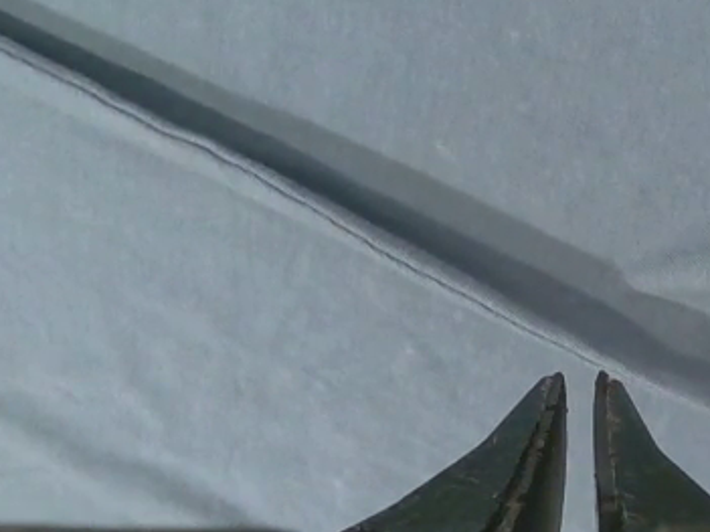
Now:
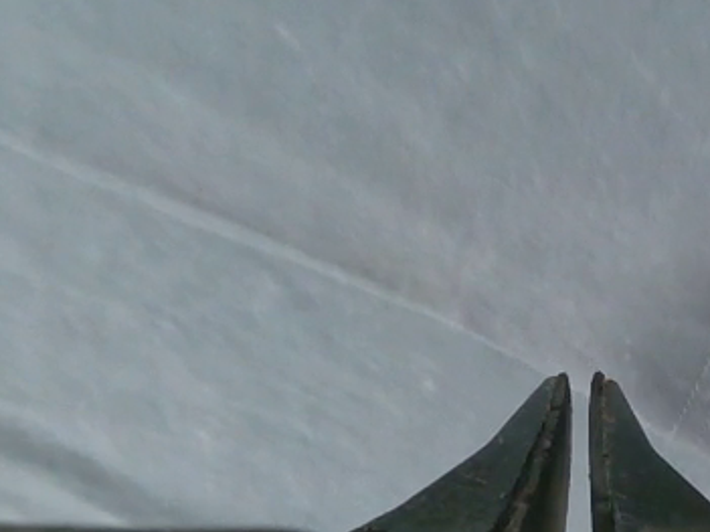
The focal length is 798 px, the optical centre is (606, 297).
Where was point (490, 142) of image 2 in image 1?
[597, 231]
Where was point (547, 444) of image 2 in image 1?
on the gripper
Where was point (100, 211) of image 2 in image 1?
[276, 290]
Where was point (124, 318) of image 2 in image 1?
[284, 380]
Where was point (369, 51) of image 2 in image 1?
[504, 161]
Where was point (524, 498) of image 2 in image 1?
on the gripper
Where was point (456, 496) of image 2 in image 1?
on the gripper
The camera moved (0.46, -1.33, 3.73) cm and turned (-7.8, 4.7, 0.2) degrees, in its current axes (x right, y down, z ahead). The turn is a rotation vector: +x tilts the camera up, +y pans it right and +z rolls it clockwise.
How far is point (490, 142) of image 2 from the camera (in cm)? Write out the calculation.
Match in image 1: (597, 231)
Lens distortion: small
Without the rotation = (597, 231) rotated by (7.8, -4.7, -0.2) degrees = (530, 119)
Parallax in x = 530 − 490 = 40 px
Pixels from centre = 530 − 606 = -76 px
Depth = (focal length × move right − pixels from centre × move ahead) / parallax = (798 × 0.46 − (-76) × 3.73) / 40 = (367.08 − (-283.48)) / 40 = 650.56 / 40 = 16.3 cm
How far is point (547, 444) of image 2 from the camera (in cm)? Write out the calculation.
Match in image 1: it moves with the camera, so can't triangulate
Depth ≈ 11.0 cm
